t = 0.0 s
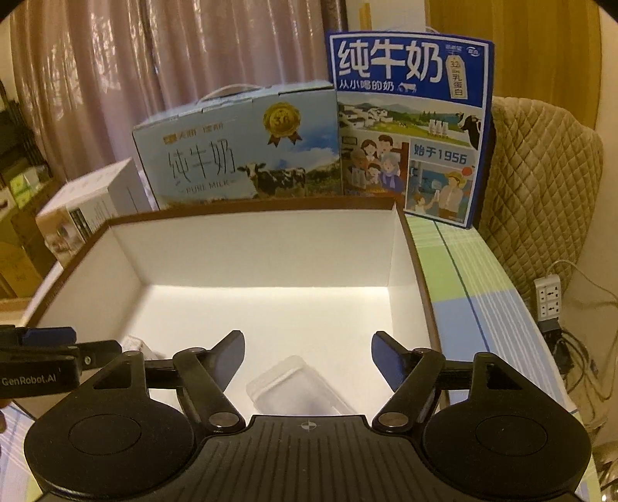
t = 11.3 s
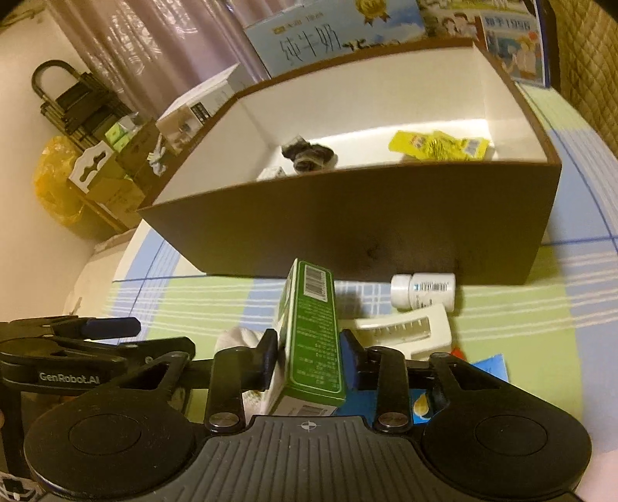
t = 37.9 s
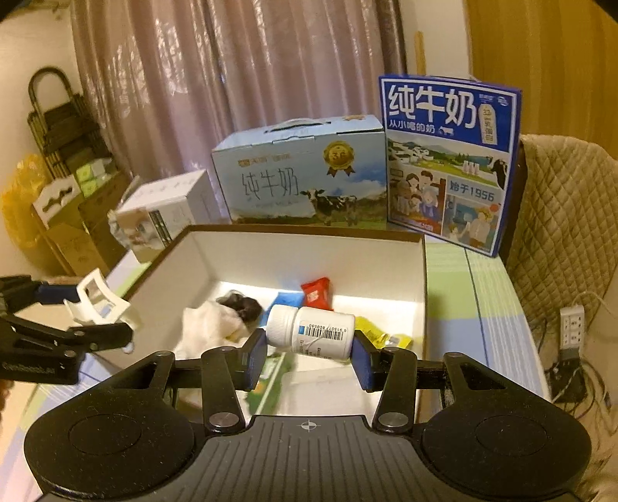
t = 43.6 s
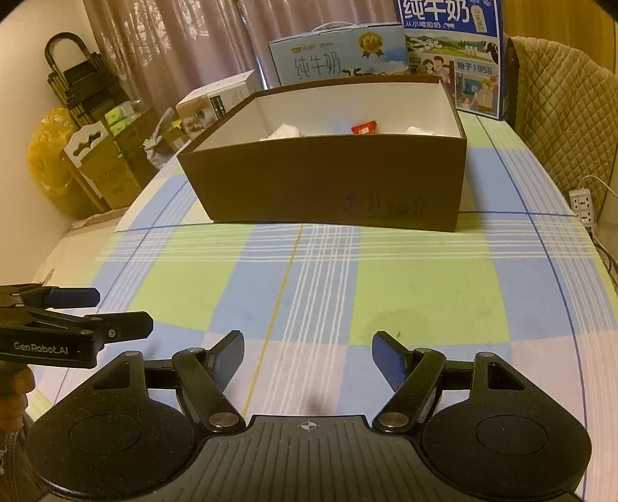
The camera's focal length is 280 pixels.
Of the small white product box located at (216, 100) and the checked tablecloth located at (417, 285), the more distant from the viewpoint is the small white product box.
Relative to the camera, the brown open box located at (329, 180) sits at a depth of 29.8 cm.
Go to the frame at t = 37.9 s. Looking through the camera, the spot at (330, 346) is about 12.4 cm away.
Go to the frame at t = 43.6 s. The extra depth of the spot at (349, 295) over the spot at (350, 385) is 6.1 cm.
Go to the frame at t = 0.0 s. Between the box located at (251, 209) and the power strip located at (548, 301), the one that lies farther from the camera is the power strip.
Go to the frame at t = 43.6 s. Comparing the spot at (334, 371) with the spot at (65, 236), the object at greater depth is the spot at (65, 236).
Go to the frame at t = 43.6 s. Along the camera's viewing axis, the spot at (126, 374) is 7.0 cm out.
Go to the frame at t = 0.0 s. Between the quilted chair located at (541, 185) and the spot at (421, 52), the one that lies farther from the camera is the quilted chair located at (541, 185).
